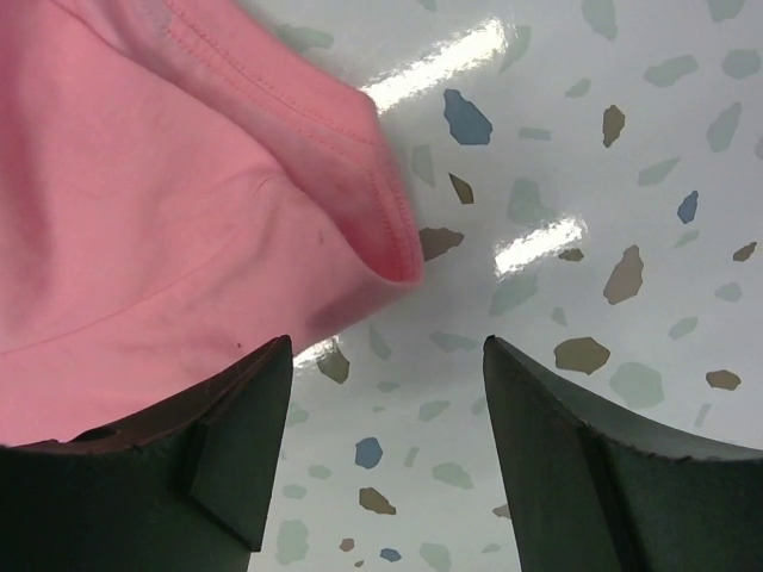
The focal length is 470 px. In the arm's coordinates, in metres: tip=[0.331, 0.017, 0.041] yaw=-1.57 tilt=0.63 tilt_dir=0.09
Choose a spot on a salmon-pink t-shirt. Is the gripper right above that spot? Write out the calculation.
Salmon-pink t-shirt: at (203, 193)
Where the gripper would land: (393, 318)
Error right in the image ≈ -0.065 m
Error up in the image ≈ 0.048 m
Image right, in the arm's axes = (cos(yaw), sin(yaw)) = (cos(-1.57), sin(-1.57)) = (0.001, -1.000)
Image up, in the arm's axes = (-sin(yaw), cos(yaw)) = (1.000, 0.001)
Move = error right * image right + error up * image up = -0.065 * (0.001, -1.000) + 0.048 * (1.000, 0.001) = (0.048, 0.065) m
New position = tip + move = (0.331, 0.017) + (0.048, 0.065) = (0.379, 0.082) m
Length of the move = sqrt(0.048^2 + 0.065^2) = 0.081 m
Lined up (within 0.02 m)? 0.081 >= 0.02, so no
